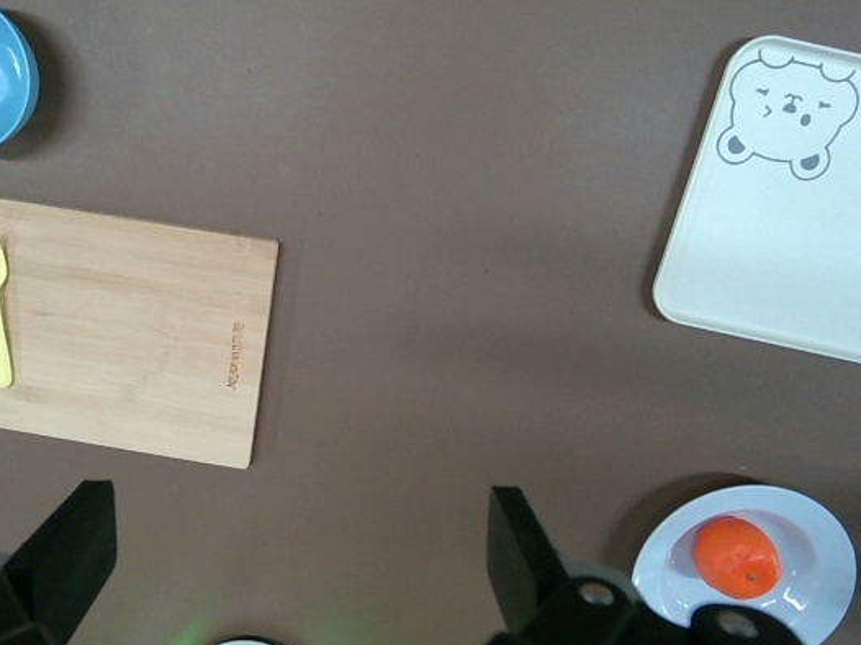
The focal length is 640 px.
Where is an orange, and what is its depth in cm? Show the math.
Position in the image: (735, 554)
Edges: (709, 585), (761, 533)
Apparent span = √((761 - 709)² + (585 - 533)²) = 74 px
True span ≈ 7.1 cm
Distance from the camera = focal length · true span / apparent span = 640 · 7.1 / 74 = 61.4 cm
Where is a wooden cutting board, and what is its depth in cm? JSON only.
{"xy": [138, 316], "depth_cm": 62.1}
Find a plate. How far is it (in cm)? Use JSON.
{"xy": [812, 595], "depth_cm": 64.4}
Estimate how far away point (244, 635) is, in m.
0.71
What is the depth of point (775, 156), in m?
0.57
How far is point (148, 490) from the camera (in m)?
0.67
